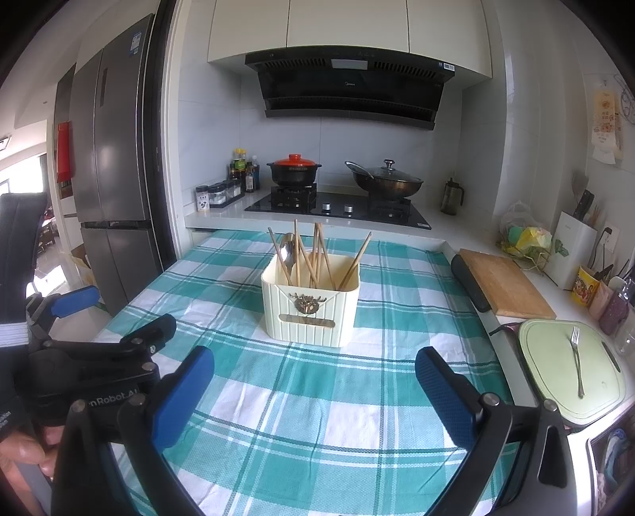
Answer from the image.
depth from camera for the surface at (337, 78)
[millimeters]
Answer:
860
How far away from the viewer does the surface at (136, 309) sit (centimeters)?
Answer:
47.6
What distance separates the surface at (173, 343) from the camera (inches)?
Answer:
16.1
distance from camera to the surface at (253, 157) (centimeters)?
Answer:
124.3
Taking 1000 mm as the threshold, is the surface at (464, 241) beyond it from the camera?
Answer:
No.
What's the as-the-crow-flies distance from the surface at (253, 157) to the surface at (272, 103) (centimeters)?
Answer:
33.9
